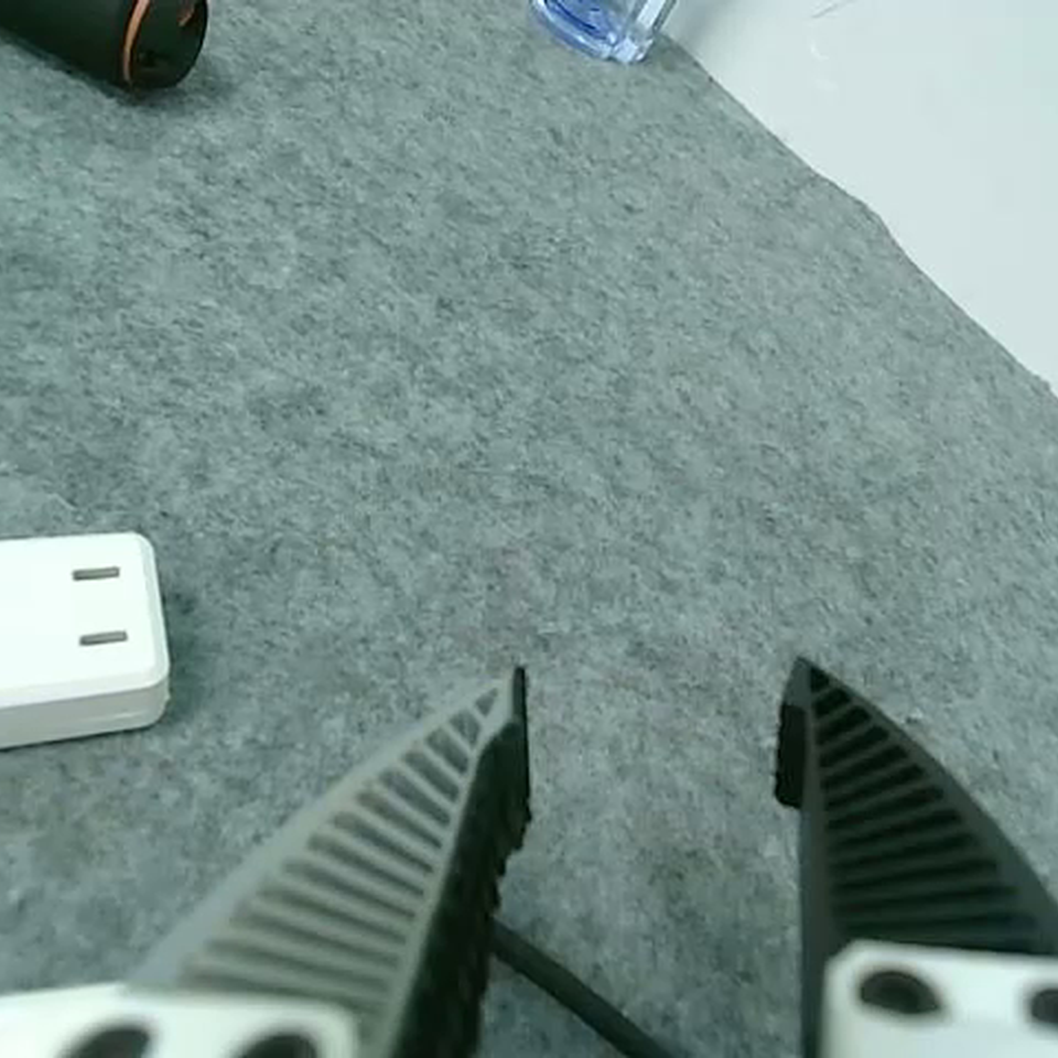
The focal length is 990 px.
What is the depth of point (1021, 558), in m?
0.355
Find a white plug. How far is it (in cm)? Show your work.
Position in the image: (49, 649)
Edge pixels: (39, 538), (51, 739)
Apparent size = √((51 - 39)² + (739 - 538)²) = 201 px
Actual size ≈ 3.3 cm
Distance = focal length × actual size / apparent size = 990 × 3.3 / 201 = 16.3 cm
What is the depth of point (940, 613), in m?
0.314
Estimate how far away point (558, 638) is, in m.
0.234
